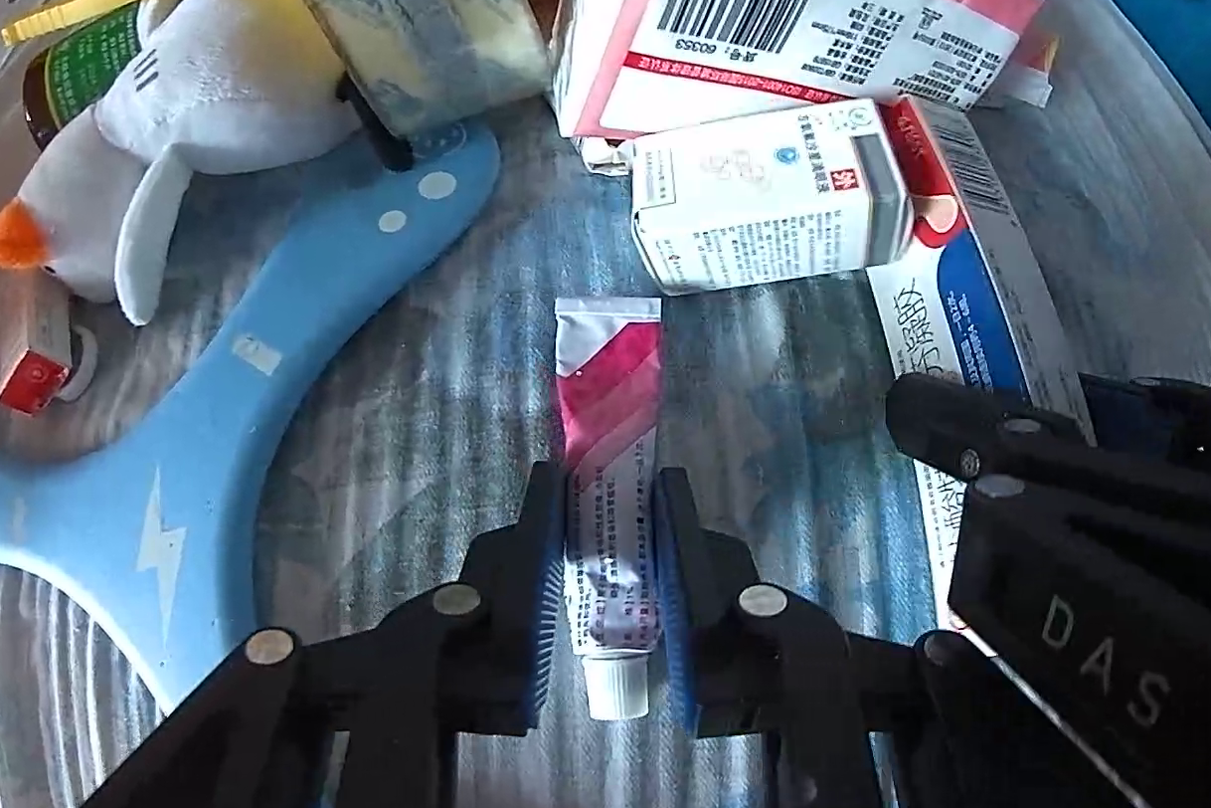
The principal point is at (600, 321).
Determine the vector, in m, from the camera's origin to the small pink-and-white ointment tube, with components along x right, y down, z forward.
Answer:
[0.002, 0.017, 0.126]
